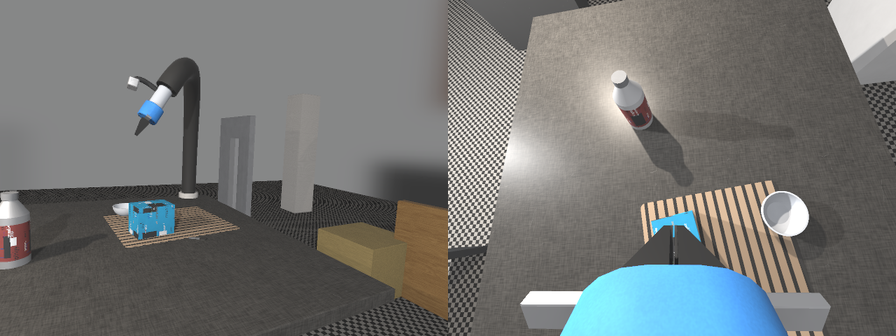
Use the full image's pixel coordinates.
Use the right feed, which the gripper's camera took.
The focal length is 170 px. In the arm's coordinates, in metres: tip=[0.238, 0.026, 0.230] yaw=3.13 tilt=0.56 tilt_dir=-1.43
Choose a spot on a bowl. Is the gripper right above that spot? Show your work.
Bowl: at (785, 213)
Spot straight below the gripper: (684, 219)
Offset right in the image ≈ 0.209 m
Offset up in the image ≈ 0.009 m
Image right, in the arm's axes = (cos(yaw), sin(yaw)) = (cos(3.13), sin(3.13)) = (-1.000, 0.012)
Image up, in the arm's axes = (-sin(yaw), cos(yaw)) = (-0.012, -1.000)
Move = offset right · image right + offset up · image up = 0.209 · (-1.000, 0.012) + 0.009 · (-0.012, -1.000) = (-0.209, -0.006) m
New position = tip + move = (0.238, 0.026) + (-0.209, -0.006) = (0.029, 0.020) m
Length of the move = √((-0.209)² + (-0.006)²) = 0.209 m
Lined up (within 0.02 m)? 0.209 ≥ 0.02, so no
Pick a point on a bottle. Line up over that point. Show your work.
Bottle: at (632, 100)
Spot straight below the gripper: (684, 219)
Offset right in the image ≈ -0.103 m
Offset up in the image ≈ 0.233 m
Image right, in the arm's axes = (cos(yaw), sin(yaw)) = (cos(3.13), sin(3.13)) = (-1.000, 0.012)
Image up, in the arm's axes = (-sin(yaw), cos(yaw)) = (-0.012, -1.000)
Move = offset right · image right + offset up · image up = -0.103 · (-1.000, 0.012) + 0.233 · (-0.012, -1.000) = (0.100, -0.234) m
New position = tip + move = (0.238, 0.026) + (0.100, -0.234) = (0.338, -0.208) m
Length of the move = √(0.100² + (-0.234)²) = 0.254 m
Lined up to begin with (within 0.02 m)? 0.254 ≥ 0.02, so no
